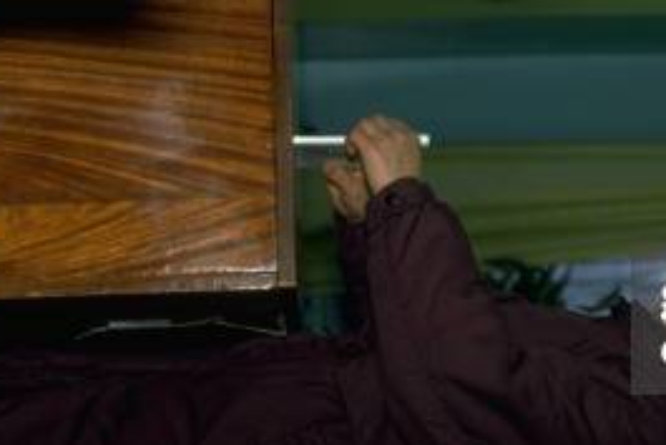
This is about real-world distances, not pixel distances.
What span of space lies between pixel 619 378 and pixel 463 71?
2.32m

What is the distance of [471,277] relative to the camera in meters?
1.27

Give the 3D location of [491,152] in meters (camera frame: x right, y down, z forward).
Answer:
(0.36, -0.16, 3.58)

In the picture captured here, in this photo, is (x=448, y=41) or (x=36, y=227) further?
(x=448, y=41)

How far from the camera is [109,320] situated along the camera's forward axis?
4.98ft

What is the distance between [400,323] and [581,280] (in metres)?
2.45

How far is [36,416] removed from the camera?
55.4 inches

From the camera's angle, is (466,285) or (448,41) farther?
(448,41)

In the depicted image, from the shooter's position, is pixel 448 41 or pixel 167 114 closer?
pixel 167 114

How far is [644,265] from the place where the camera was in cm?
361

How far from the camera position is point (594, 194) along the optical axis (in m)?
3.55

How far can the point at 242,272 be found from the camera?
1336mm

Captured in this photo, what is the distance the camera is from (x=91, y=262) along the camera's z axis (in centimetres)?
134

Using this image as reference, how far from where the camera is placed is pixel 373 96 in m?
3.59

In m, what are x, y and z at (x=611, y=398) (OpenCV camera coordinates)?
(0.23, 0.14, 1.29)

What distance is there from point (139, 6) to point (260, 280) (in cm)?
26

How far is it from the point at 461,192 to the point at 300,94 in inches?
16.6

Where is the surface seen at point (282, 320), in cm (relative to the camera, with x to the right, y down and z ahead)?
(-5, 10, 167)

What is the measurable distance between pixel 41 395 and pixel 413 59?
7.40 ft

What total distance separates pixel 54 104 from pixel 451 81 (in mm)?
2295

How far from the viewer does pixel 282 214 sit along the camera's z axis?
134 centimetres
